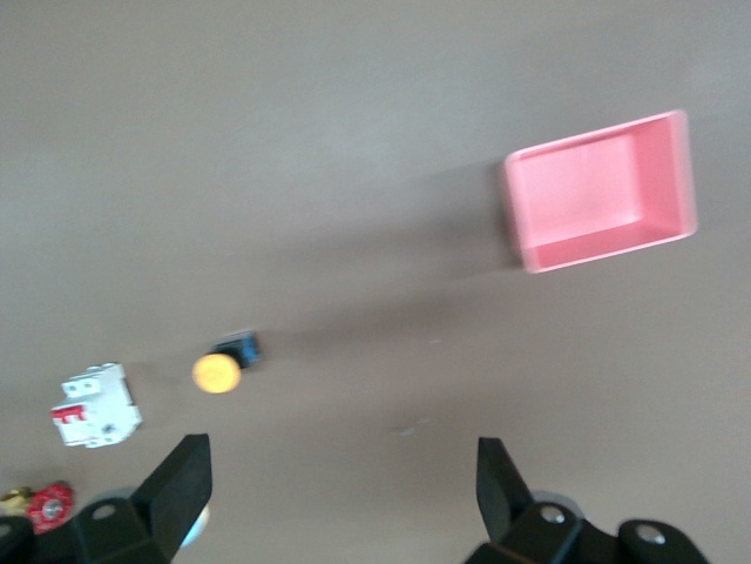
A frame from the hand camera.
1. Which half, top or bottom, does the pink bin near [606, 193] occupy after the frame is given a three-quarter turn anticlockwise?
Bottom
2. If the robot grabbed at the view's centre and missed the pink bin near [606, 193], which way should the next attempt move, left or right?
Right
